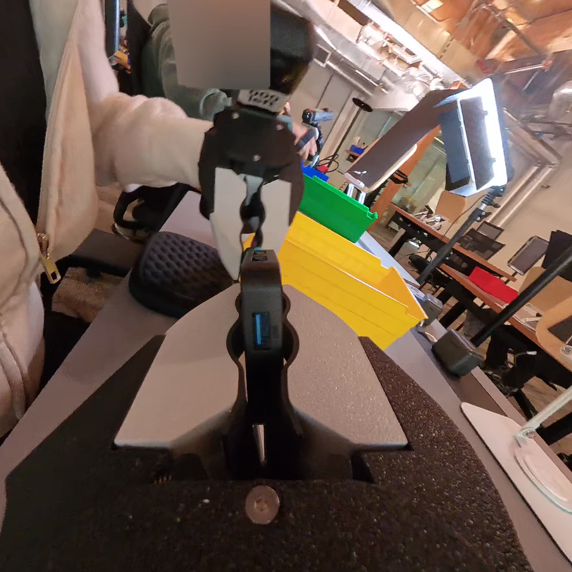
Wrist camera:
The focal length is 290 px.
**Ranking the surface at <394, 454> and the surface at <491, 19> by distance from the camera, which comes out farther?**
Looking at the surface at <394, 454> and the surface at <491, 19>, the one further back is the surface at <491, 19>.

**what depth is the surface at <415, 117> at**
In this image, the depth of the surface at <415, 117> is roughly 1259 millimetres.

**what is distance of the surface at <263, 102> to the camera**
As far as I can tell, the surface at <263, 102> is 250 millimetres from the camera.

